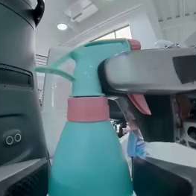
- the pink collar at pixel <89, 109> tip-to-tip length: 3 centimeters.
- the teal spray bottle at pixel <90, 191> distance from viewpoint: 6 centimeters.
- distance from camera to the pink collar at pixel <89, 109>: 7 centimeters.
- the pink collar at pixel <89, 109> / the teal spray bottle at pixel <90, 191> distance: 5 centimeters.
